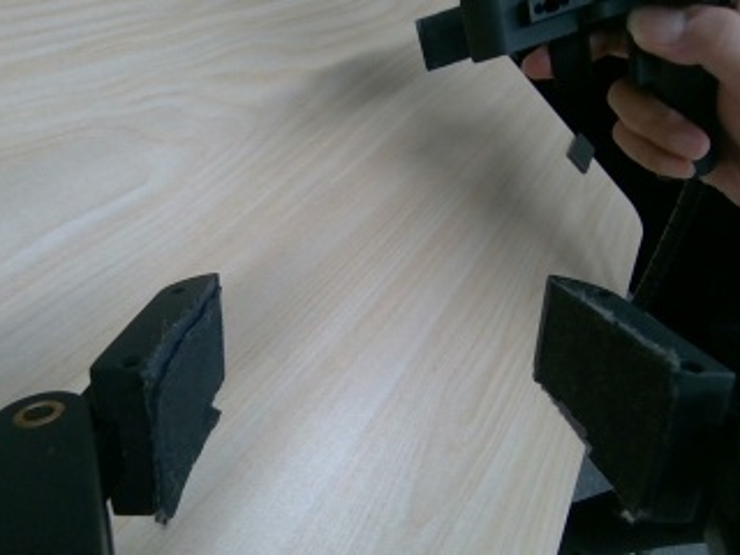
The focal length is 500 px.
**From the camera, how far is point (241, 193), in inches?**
The camera is 8.0 inches from point (241, 193).

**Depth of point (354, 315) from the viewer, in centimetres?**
Its depth is about 21.2 centimetres.

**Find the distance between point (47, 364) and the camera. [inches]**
Depth: 5.4 inches.

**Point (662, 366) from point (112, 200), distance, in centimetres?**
It comes to 16.8 centimetres.

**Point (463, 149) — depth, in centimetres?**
Somewhere near 31.7 centimetres.

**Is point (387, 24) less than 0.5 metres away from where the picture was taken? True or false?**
True

